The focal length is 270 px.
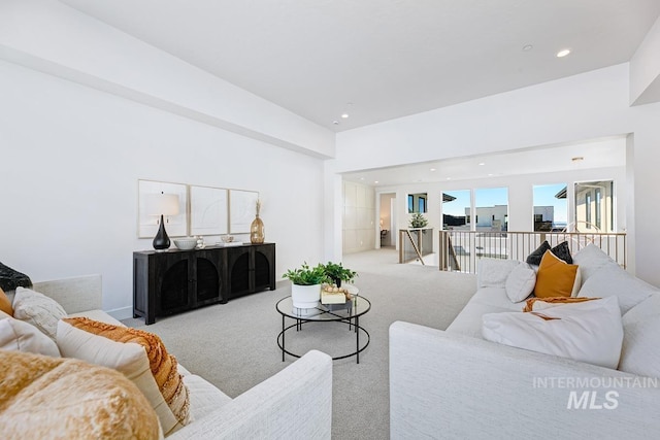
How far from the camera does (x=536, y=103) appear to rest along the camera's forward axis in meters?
3.59

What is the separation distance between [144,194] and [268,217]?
6.31 feet

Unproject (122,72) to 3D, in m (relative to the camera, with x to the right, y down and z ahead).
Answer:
(-2.10, -1.49, 2.71)

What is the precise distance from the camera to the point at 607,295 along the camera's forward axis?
1440 mm

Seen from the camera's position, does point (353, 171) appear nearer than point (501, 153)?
No

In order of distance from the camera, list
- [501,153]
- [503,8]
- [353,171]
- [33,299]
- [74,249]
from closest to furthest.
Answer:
[33,299] → [503,8] → [74,249] → [501,153] → [353,171]

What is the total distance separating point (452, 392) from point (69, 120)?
3.87m

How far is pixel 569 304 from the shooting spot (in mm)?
1209

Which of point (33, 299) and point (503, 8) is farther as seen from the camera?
point (503, 8)

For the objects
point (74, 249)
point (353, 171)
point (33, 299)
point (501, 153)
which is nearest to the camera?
point (33, 299)

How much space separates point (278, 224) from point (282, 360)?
301 centimetres

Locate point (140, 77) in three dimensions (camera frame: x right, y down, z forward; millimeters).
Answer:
(-1999, -1503, 2844)

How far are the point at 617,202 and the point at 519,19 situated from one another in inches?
299

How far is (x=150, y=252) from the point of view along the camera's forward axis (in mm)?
2963

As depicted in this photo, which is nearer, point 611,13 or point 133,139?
point 611,13

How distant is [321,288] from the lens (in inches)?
94.2

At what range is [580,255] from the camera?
2.30m

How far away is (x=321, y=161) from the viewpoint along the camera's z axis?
5789 millimetres

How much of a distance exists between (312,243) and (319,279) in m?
3.32

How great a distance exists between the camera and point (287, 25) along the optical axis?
8.32 ft

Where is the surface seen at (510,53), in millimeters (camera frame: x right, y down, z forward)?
(1970, -1818, 2930)

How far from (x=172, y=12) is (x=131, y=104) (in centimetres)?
123

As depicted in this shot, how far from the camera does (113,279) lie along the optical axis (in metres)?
2.99
